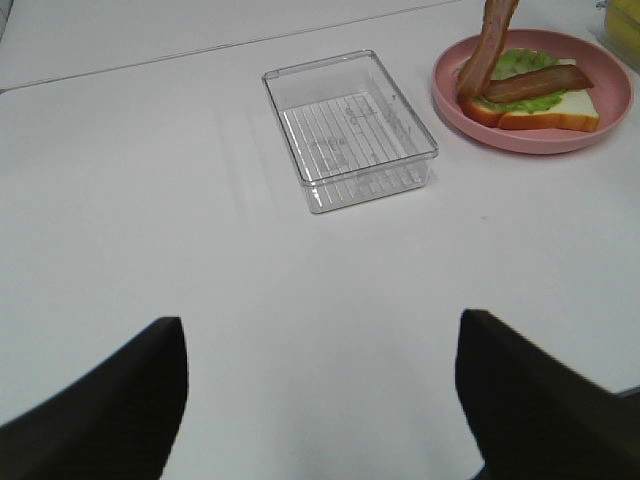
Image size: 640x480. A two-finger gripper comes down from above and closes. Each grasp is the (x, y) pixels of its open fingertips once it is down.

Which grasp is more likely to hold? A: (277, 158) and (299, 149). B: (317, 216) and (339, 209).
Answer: A

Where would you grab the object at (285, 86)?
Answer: [[367, 107], [411, 101]]

